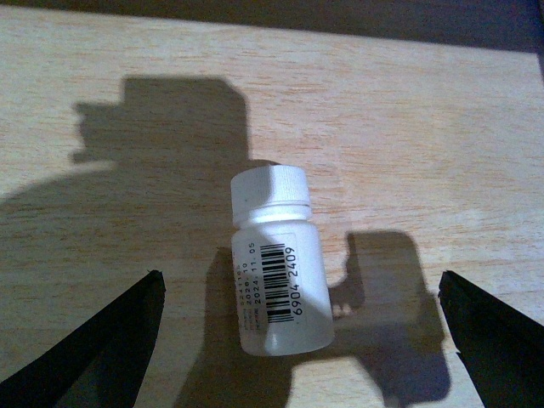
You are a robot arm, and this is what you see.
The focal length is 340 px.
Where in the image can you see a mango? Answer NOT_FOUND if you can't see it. NOT_FOUND
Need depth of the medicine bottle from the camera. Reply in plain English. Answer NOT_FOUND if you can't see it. The camera is 0.097 m from the medicine bottle.
